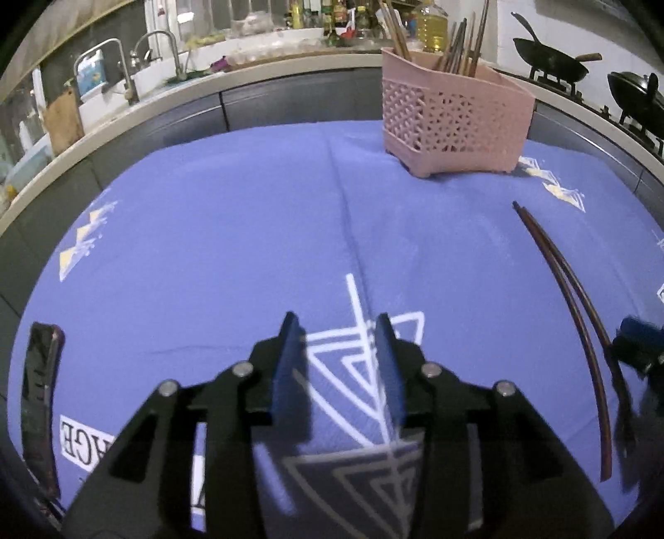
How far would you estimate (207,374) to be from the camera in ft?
0.36

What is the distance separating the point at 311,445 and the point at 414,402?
53mm

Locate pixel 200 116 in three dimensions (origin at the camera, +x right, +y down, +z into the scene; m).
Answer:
(-0.316, -0.343, 0.466)

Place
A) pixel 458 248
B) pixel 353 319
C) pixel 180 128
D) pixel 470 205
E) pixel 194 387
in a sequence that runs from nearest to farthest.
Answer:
pixel 194 387
pixel 353 319
pixel 458 248
pixel 470 205
pixel 180 128

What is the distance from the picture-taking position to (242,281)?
0.480 ft

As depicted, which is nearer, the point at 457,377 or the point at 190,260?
the point at 457,377

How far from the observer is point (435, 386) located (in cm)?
7.1

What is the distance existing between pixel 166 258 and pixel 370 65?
72.5cm

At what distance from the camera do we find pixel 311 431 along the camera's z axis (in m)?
0.09

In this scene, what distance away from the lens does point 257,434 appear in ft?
0.30

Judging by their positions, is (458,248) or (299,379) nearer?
(299,379)

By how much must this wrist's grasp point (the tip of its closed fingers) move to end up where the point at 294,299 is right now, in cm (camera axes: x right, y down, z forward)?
(-2.2, -1.5, 0.7)

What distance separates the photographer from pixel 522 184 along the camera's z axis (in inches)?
8.47

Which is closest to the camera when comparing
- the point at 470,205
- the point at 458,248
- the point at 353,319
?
the point at 353,319

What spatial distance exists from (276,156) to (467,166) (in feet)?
0.67

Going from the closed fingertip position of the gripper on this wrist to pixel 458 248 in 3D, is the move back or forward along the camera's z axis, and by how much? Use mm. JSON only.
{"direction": "forward", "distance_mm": 26}

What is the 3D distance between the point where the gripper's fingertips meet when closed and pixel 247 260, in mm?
73

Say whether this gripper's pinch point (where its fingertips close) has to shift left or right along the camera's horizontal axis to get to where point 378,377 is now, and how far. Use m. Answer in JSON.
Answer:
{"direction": "right", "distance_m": 0.020}

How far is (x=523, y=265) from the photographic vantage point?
5.72 inches

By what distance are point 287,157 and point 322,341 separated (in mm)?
208

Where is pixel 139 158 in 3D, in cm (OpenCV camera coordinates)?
(-46.8, -24.9, 43.9)

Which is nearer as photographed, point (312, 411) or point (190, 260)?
point (312, 411)

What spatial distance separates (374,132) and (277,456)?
0.35m

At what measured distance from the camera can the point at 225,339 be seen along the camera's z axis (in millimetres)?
122

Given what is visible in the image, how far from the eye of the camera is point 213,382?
71 millimetres

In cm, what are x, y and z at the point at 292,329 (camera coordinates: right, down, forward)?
(-2.0, 3.0, 11.1)

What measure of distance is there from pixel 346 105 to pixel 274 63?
23.6 centimetres
